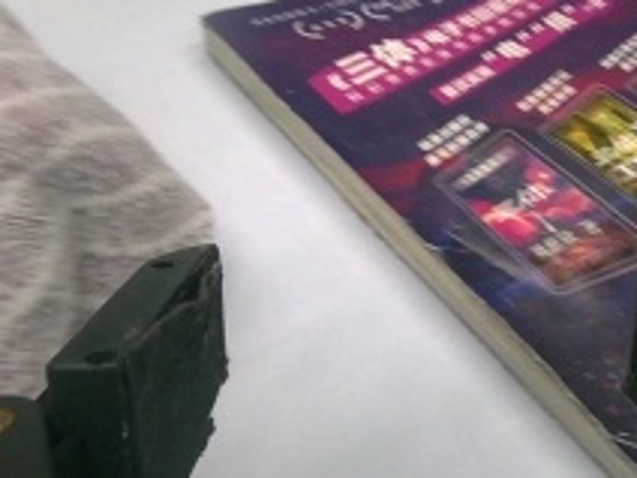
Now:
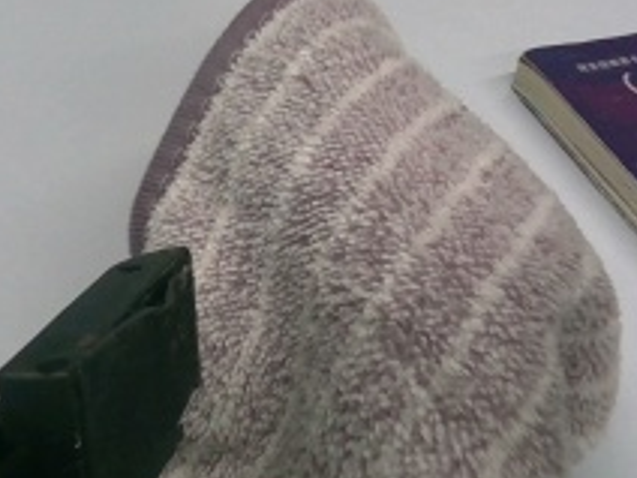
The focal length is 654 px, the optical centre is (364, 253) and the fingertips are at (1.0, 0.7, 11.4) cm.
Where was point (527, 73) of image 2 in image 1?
[209, 34]
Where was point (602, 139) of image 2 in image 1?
[260, 75]
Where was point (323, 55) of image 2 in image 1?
out of view
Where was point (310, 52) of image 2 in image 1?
out of view
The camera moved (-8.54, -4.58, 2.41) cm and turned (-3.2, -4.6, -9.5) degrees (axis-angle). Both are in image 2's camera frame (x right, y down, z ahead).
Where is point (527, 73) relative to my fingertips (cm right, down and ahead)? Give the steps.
Match in image 1: (209, 34)
Lens distortion: small
Without the rotation = (209, 34) rotated by (3.2, 4.6, 9.5) degrees = (302, -23)
Shift in x = 302 - 527 = -225 px
Pixels from centre = 302 - 364 = -62 px
Depth = (focal length × move right - pixels from centre × move ahead) / shift = (654 × (-8.54) - (-62) × 2.41) / (-225) = (-5585.16 - (-149.42)) / (-225) = -5435.74 / (-225) = 24.2 cm
Right of the camera = (x - centre x) × depth / focal length = (527 - 364) × 24.2 / 654 = 6.0 cm
Down from the camera = (y - centre y) × depth / focal length = (73 - 253) × 24.2 / 654 = -6.7 cm
Offset = (right, down, depth) - fingertips = (6.0, -6.7, 24.2) - (1.0, 0.7, 11.4) = (5.0, -7.4, 12.8) cm
If I closed now, would that point be between the fingertips? no
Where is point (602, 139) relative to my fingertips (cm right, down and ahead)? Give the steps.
Match in image 1: (260, 75)
Lens distortion: small
Without the rotation = (260, 75) rotated by (3.2, 4.6, 9.5) degrees = (346, 26)
Shift in x = 346 - 602 = -256 px
Pixels from centre = 346 - 364 = -18 px
Depth = (focal length × move right - pixels from centre × move ahead) / shift = (654 × (-8.54) - (-18) × 2.41) / (-256) = (-5585.16 - (-43.38)) / (-256) = -5541.78 / (-256) = 21.6 cm
Right of the camera = (x - centre x) × depth / focal length = (602 - 364) × 21.6 / 654 = 7.9 cm
Down from the camera = (y - centre y) × depth / focal length = (139 - 253) × 21.6 / 654 = -3.8 cm
Offset = (right, down, depth) - fingertips = (7.9, -3.8, 21.6) - (1.0, 0.7, 11.4) = (6.9, -4.5, 10.2) cm
If I closed now, would that point be between the fingertips? no
